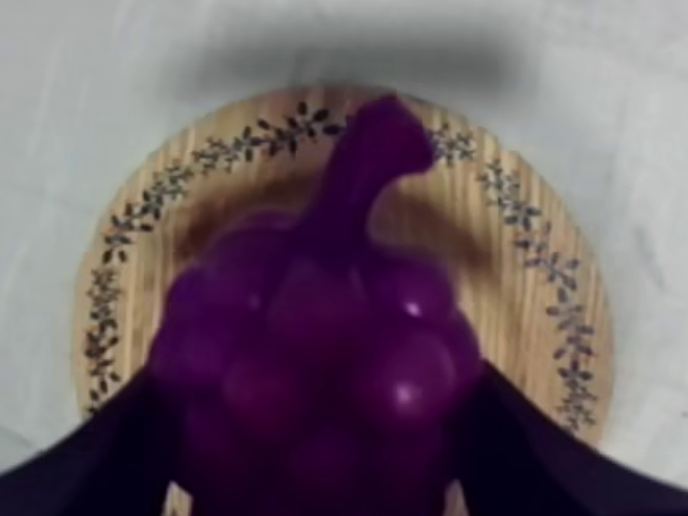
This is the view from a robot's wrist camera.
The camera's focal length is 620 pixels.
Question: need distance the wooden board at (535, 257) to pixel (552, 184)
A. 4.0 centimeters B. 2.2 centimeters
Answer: A.

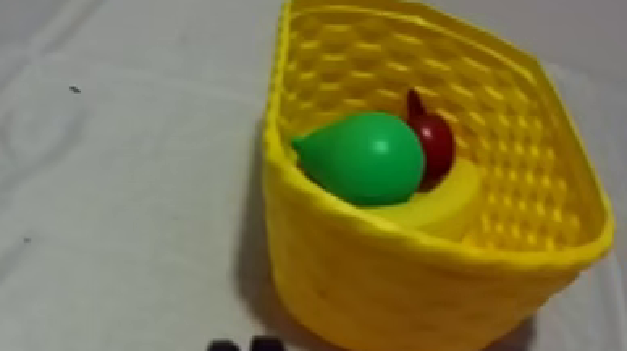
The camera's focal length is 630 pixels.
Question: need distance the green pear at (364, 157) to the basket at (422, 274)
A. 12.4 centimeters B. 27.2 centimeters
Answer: A.

